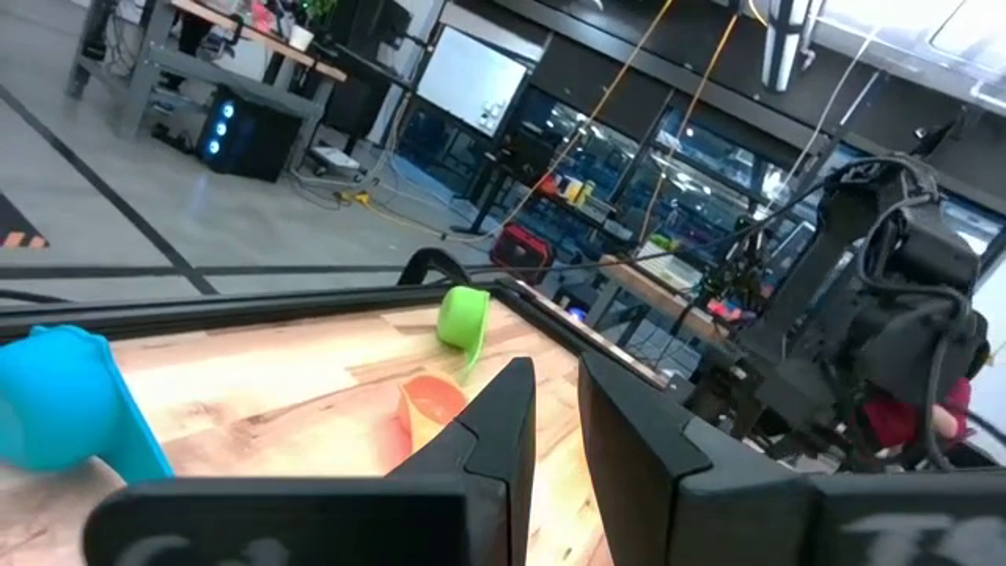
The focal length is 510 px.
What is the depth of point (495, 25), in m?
4.435
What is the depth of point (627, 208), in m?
4.061
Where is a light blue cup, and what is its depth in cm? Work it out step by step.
Pixel: (71, 418)
Endpoints: (86, 332), (86, 461)
Size in the image = 461 - 332 = 129 px
True size ≈ 6.0 cm
Depth = focal length * true size / size in the image = 510 * 6.0 / 129 = 23.7 cm
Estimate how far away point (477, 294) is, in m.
0.583
